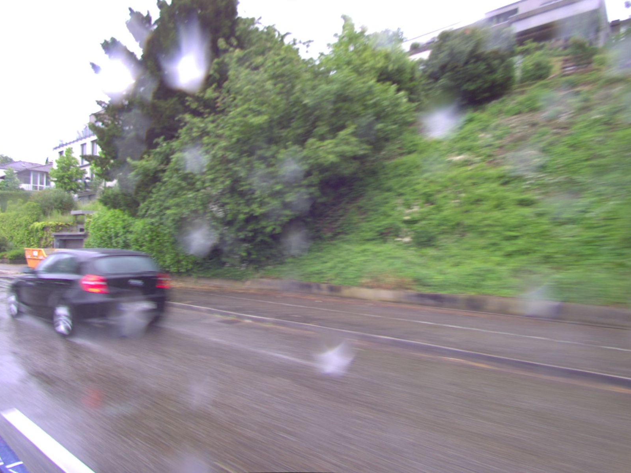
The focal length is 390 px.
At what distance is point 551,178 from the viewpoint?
12.1 metres

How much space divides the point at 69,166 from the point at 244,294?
36644mm

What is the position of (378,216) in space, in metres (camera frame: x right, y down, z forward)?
(2.19, -0.69, 13.93)

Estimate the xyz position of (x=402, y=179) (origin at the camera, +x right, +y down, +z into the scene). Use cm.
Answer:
(339, -217, 1564)

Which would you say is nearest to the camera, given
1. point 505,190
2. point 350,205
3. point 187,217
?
point 187,217

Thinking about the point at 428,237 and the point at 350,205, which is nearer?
the point at 428,237

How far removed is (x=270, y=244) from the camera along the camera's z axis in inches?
499

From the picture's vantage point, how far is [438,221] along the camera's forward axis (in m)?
12.3

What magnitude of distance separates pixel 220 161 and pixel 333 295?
4.94 metres

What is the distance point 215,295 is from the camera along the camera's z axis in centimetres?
1157

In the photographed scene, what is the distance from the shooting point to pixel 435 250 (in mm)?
11408

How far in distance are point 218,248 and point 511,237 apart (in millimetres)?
8617

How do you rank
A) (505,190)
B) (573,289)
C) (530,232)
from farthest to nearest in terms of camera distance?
1. (505,190)
2. (530,232)
3. (573,289)

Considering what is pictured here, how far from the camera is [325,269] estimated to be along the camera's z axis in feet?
37.0

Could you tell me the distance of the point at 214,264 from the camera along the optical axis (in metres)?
13.1

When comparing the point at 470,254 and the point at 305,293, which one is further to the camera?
the point at 305,293

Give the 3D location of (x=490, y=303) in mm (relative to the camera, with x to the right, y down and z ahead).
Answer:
(3515, 1315, 8140)

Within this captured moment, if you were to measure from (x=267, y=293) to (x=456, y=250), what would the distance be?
17.8ft

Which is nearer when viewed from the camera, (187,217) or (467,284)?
(467,284)

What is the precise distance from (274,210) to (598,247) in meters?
7.77

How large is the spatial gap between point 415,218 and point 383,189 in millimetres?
2936

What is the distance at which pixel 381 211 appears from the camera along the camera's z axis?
13.9 meters

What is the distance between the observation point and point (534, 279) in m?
9.09
